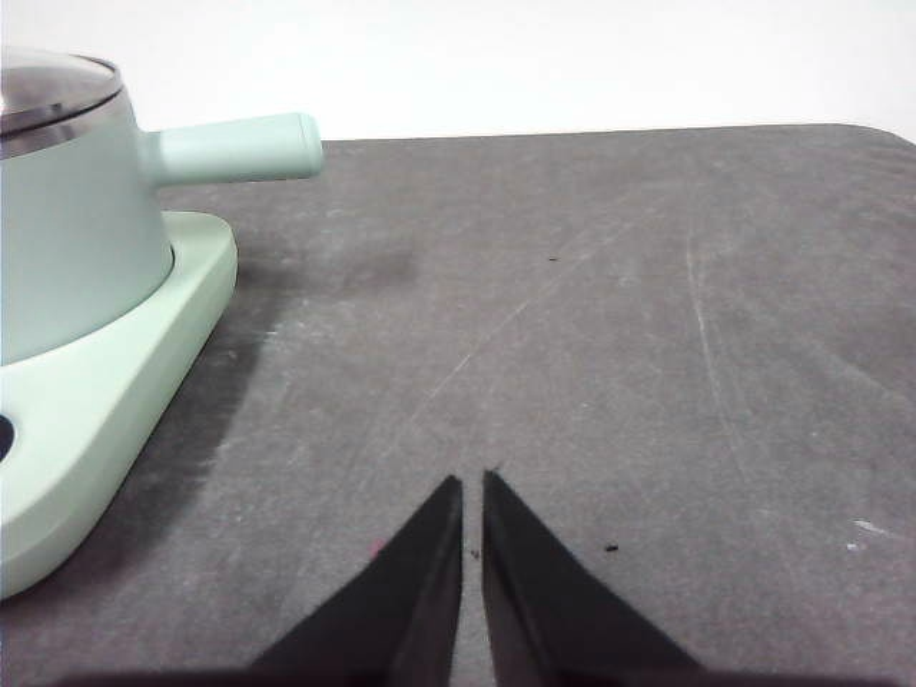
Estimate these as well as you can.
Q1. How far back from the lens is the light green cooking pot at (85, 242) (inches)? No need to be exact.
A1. About 11 inches.

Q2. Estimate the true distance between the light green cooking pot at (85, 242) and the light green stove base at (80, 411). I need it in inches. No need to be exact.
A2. Just about 3 inches.

